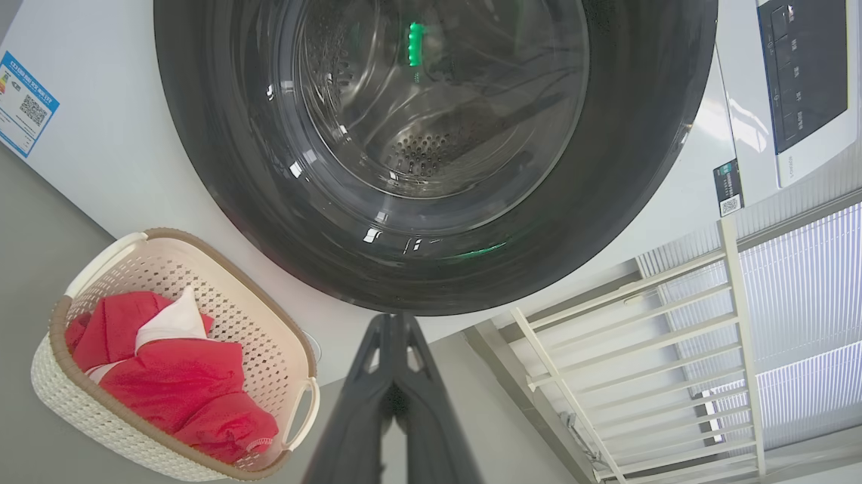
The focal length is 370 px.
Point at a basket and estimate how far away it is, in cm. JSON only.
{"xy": [159, 259], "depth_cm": 44.8}
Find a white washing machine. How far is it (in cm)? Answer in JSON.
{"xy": [427, 155], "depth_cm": 43.2}
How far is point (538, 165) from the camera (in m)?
0.381
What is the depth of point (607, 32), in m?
0.301
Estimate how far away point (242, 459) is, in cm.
40.0
